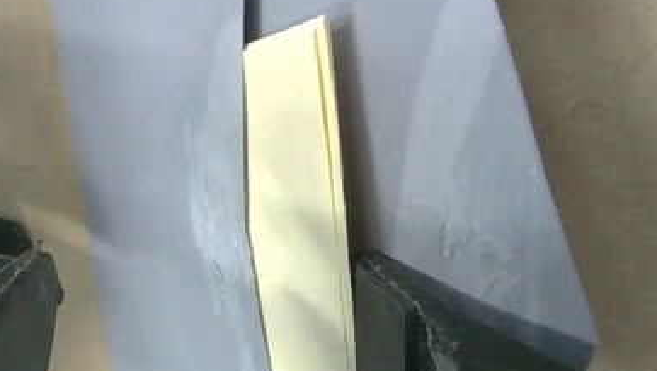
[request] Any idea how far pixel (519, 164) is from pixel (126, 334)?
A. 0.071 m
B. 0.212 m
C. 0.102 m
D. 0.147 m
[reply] D
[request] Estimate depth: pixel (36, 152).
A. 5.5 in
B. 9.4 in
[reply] B
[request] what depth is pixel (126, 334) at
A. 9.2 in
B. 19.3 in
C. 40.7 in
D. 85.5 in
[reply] A
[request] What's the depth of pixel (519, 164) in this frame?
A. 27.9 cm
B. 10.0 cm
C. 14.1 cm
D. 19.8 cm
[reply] C
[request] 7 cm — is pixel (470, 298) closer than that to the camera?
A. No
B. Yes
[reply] A
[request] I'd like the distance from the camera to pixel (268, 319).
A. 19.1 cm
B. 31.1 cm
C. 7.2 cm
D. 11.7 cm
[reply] A
